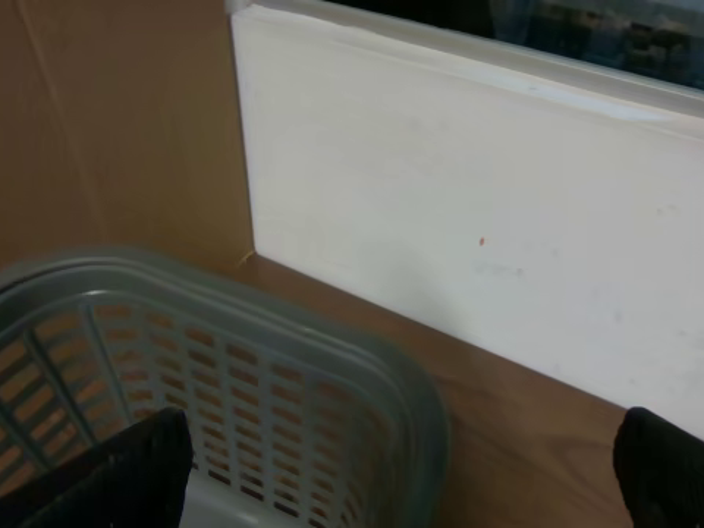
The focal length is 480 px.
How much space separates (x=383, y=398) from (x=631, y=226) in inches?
13.62

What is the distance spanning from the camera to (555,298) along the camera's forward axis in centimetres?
55.7

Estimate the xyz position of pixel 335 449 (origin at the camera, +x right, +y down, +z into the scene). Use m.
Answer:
(-0.011, 0.132, 0.340)

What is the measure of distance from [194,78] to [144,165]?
0.365 feet

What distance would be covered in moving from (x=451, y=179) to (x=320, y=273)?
0.28 m

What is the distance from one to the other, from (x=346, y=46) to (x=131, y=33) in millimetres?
207

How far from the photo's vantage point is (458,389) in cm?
60.4

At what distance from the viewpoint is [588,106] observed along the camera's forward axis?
0.42 m

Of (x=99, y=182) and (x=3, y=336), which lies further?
(x=99, y=182)

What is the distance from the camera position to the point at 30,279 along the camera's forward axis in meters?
0.33

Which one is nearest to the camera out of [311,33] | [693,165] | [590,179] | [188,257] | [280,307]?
[280,307]

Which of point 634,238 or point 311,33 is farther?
point 311,33

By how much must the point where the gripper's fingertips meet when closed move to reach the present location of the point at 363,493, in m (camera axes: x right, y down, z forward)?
(-0.001, 0.126, 0.237)

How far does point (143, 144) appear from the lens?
0.53 metres

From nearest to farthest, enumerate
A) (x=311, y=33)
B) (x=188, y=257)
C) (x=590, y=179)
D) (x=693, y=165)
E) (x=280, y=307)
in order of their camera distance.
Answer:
(x=280, y=307) < (x=693, y=165) < (x=590, y=179) < (x=311, y=33) < (x=188, y=257)

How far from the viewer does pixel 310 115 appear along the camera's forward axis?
1.927ft

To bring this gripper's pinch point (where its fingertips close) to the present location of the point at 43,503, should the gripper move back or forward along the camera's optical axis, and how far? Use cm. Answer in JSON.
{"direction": "back", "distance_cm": 3.1}

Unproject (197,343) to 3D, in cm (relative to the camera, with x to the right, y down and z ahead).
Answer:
(-10.8, 5.6, 34.8)

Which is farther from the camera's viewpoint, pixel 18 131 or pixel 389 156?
pixel 389 156

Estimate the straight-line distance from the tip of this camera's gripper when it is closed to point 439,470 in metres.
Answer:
0.16

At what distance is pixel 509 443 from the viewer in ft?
1.79

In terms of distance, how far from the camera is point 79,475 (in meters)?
0.07

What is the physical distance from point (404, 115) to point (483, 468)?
1.331 feet

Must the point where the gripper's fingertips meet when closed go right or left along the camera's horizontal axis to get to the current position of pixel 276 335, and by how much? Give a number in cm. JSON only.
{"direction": "left", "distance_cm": 5.6}

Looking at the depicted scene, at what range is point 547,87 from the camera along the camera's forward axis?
1.429 feet

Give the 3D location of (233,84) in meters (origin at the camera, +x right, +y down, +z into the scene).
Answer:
(-0.144, -0.222, 0.605)

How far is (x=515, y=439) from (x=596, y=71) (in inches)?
16.39
